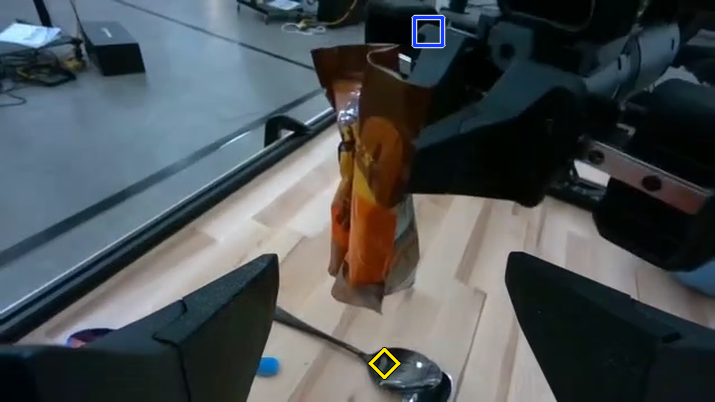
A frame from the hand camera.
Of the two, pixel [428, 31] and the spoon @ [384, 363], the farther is the spoon @ [384, 363].
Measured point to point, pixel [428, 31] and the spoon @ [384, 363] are 0.3 meters apart.
